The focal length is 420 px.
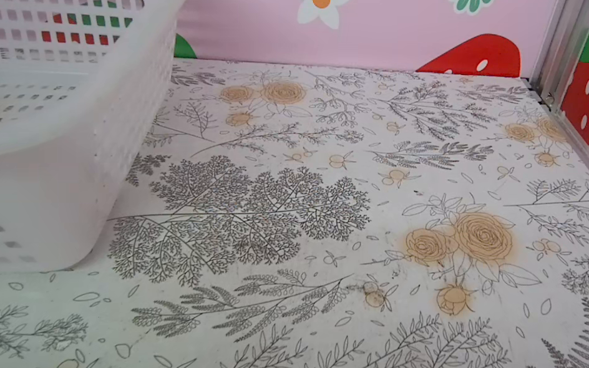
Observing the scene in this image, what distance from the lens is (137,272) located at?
256 millimetres

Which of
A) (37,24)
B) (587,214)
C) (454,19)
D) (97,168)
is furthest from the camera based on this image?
(454,19)

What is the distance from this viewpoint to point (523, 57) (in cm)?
45.3

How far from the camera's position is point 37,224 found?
218 millimetres

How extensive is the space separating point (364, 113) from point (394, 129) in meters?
0.033

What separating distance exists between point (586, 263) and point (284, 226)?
19.8 centimetres

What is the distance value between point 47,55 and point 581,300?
441 millimetres

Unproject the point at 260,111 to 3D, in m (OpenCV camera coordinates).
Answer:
(-0.025, -0.058, 0.373)

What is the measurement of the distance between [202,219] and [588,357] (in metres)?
0.235

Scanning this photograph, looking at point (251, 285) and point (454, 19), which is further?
point (454, 19)

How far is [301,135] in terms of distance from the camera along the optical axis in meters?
0.349

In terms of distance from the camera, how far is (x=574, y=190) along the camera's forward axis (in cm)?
29.2

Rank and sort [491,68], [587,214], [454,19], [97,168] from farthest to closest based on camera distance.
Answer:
[491,68] > [454,19] > [587,214] > [97,168]

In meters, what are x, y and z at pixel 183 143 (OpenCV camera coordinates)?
(-0.078, -0.029, 0.341)

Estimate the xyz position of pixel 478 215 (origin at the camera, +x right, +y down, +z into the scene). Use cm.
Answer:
(13.0, 2.1, 27.7)

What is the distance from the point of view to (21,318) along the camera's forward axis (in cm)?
24.1

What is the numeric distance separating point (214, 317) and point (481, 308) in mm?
144

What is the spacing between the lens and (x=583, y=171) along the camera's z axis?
0.308 metres

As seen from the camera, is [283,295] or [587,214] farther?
[587,214]

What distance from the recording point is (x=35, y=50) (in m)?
0.401

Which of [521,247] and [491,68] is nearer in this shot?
[521,247]

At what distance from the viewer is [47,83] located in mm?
393

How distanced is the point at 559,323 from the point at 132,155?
0.904ft
